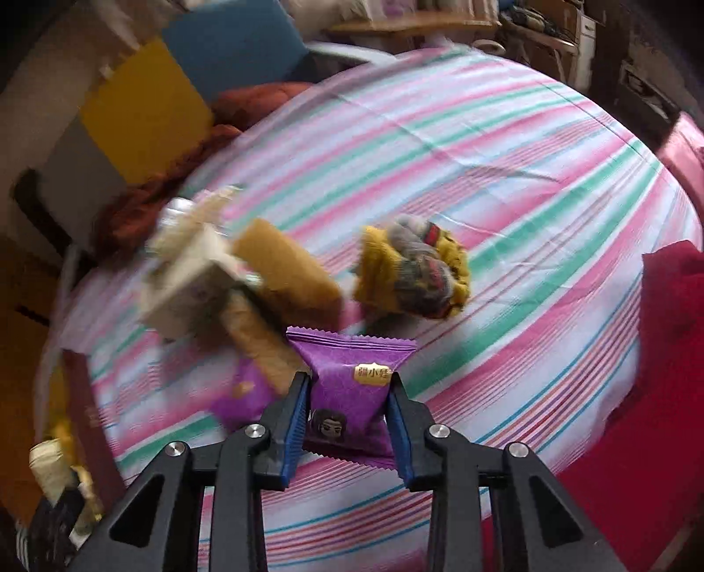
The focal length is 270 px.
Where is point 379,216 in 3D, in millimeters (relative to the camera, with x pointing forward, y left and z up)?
(217, -28, 77)

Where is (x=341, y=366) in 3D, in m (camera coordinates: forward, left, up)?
(0.107, 0.002, -0.023)

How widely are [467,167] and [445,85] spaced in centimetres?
21.5

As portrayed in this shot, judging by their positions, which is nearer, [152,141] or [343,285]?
[343,285]

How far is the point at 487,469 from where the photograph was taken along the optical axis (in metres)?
0.062

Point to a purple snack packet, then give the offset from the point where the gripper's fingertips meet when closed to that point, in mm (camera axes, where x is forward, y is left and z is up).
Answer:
[350,387], offset (-24, -1, 5)

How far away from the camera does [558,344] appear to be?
13.9cm

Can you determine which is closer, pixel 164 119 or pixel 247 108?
pixel 247 108

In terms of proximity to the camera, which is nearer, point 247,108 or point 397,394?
point 397,394

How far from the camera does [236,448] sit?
0.223ft

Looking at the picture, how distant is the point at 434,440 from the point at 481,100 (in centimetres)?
40.3

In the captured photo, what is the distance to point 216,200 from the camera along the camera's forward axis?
0.214m

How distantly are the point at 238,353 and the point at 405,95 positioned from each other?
1.258 feet

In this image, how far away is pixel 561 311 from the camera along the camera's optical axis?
146 mm

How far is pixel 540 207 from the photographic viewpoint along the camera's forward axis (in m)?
0.178

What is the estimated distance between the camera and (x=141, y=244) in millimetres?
319

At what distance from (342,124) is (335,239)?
19.0cm

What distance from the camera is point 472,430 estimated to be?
13.8cm
